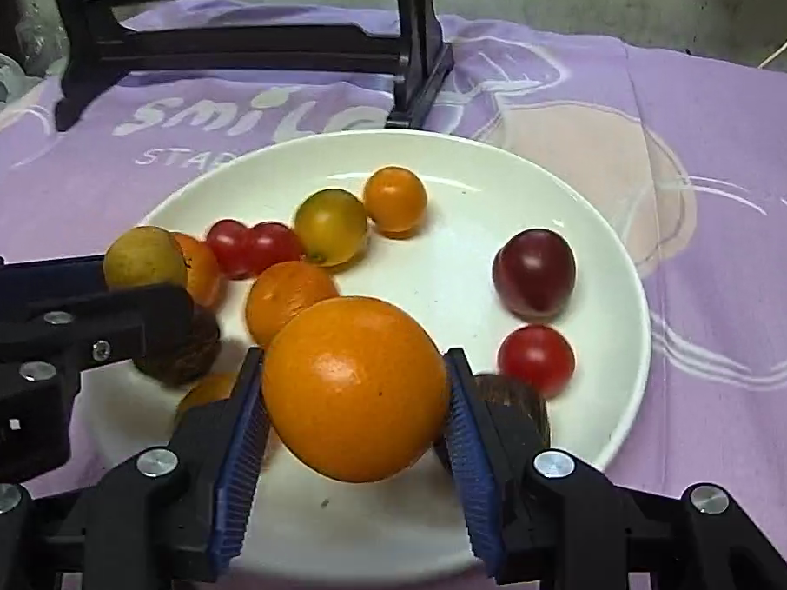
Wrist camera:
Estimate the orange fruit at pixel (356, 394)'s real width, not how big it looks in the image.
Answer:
0.037 metres
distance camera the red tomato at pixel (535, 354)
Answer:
0.195 metres
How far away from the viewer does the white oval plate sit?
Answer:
0.168 metres
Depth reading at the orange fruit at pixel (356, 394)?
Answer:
0.093 metres
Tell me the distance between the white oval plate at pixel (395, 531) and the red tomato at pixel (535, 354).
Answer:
0.085 metres
